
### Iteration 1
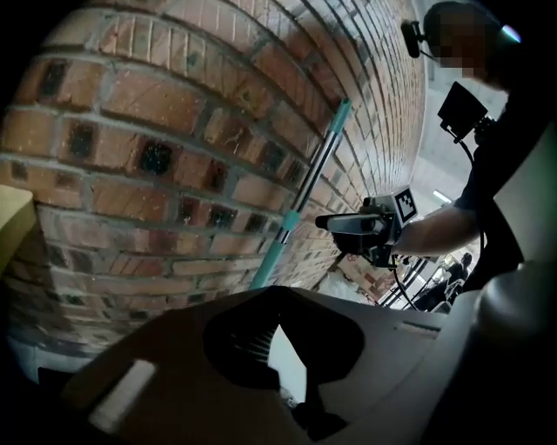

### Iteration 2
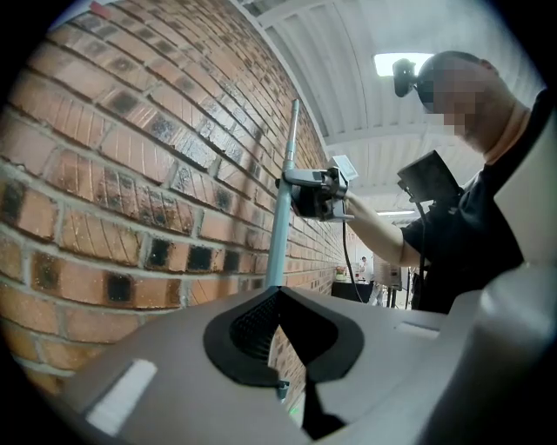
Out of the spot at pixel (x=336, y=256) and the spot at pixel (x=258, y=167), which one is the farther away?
spot at pixel (x=336, y=256)
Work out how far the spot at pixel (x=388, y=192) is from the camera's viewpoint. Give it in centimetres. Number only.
237.8
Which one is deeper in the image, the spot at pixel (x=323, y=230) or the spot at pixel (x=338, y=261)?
spot at pixel (x=338, y=261)
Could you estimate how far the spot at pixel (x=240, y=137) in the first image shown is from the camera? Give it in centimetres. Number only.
15.3
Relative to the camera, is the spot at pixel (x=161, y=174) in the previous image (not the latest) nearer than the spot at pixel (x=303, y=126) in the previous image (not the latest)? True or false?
True
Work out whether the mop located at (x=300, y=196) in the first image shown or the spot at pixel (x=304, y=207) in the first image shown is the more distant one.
spot at pixel (x=304, y=207) in the first image shown
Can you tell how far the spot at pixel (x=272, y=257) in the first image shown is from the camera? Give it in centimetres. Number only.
23.7
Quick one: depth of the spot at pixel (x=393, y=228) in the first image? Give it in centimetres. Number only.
18.0
